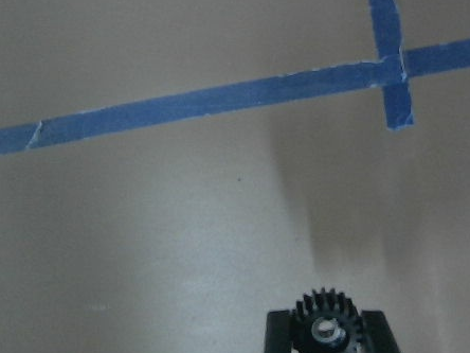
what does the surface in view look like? it's a plain, smooth, greyish-brown surface with a slight sheen.
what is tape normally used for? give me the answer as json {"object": "tape", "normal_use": "sticking to surfaces to mark lines or mask off areas"}
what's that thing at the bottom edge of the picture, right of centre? it's a black toothed gear-like part, with dark blocky pieces on either side of it.
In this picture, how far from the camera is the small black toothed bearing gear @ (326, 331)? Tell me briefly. Looks like 0.146m.
